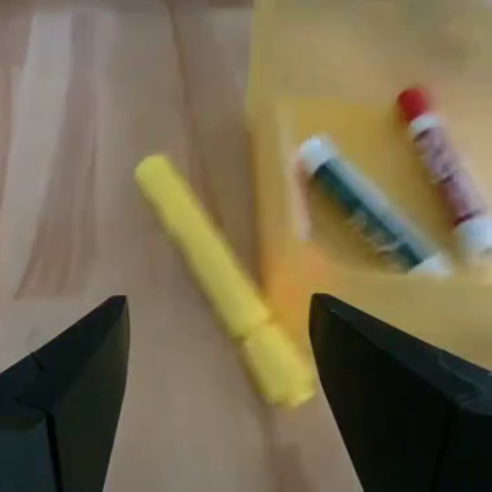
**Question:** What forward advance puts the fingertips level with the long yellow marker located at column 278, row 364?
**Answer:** That'd be 37 millimetres.

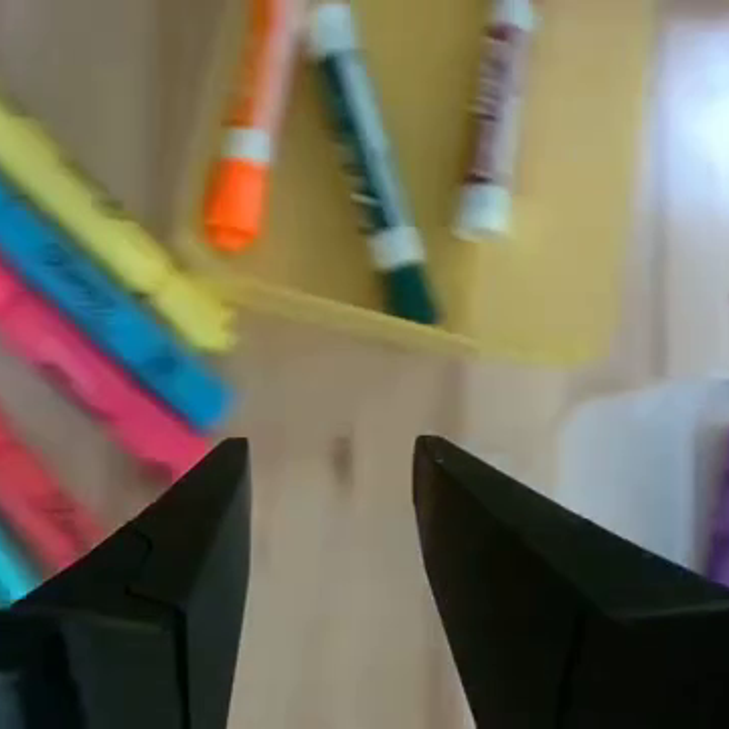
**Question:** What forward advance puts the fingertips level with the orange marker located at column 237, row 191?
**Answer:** That'd be 123 millimetres.

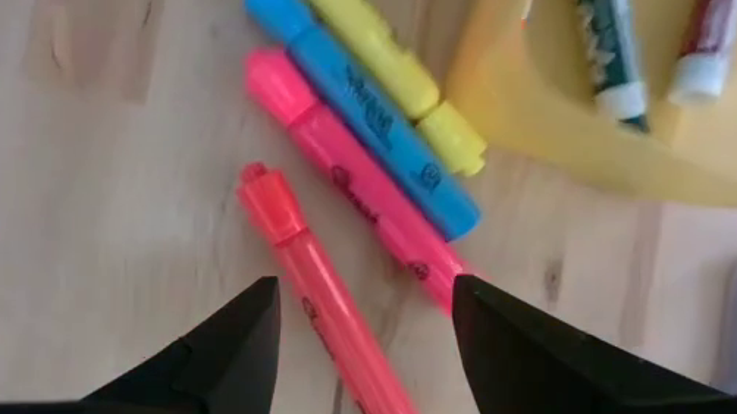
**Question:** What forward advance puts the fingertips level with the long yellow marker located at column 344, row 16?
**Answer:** That'd be 89 millimetres.

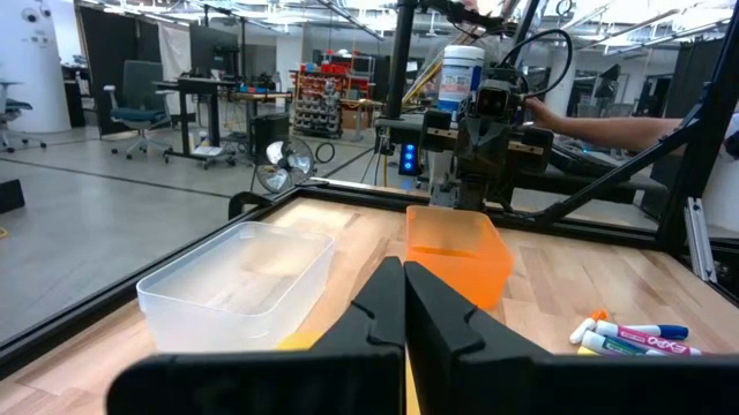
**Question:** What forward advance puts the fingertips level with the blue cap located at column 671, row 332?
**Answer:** That'd be 226 millimetres.

